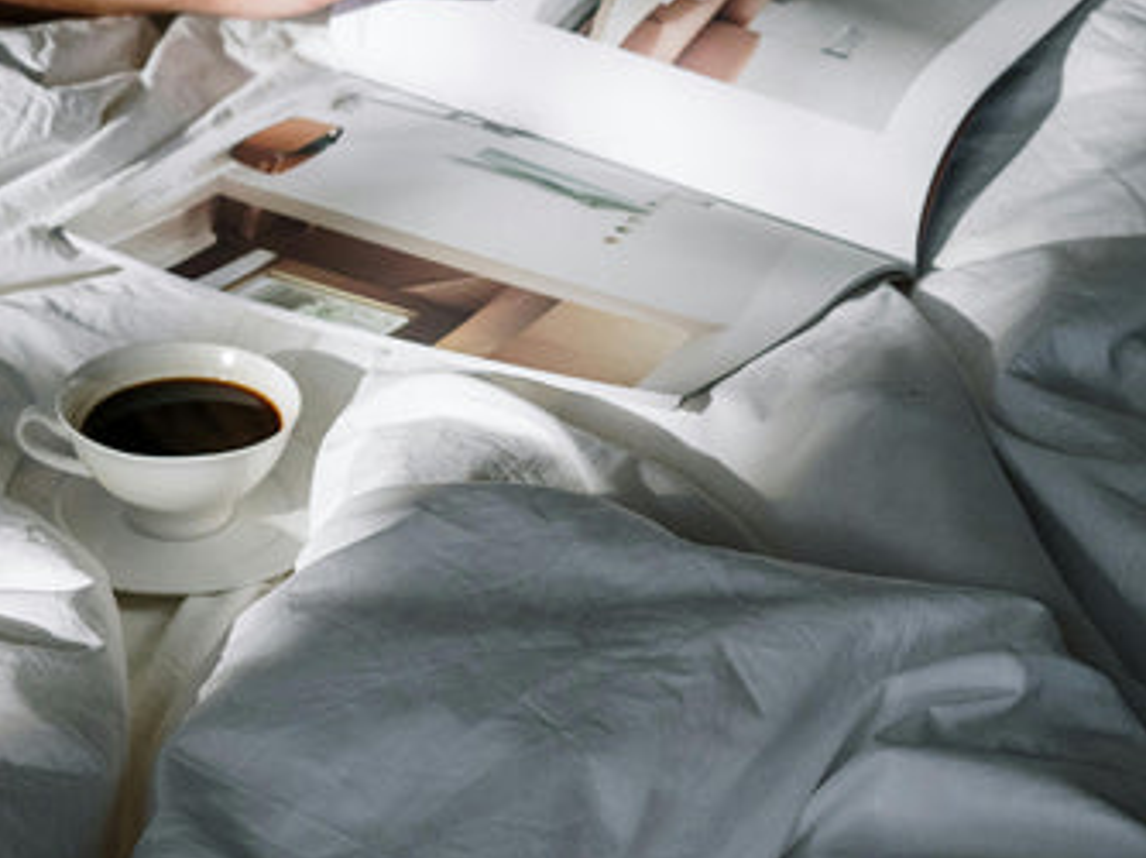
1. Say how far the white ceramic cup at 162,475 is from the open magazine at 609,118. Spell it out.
Thirty-eight centimetres
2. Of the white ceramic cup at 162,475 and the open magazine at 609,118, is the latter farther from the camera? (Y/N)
Y
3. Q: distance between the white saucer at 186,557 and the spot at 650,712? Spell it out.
Twenty-four centimetres
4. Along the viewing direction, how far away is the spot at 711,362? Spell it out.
One hundred twenty-five centimetres
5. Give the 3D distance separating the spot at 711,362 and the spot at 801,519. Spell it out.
Eleven centimetres
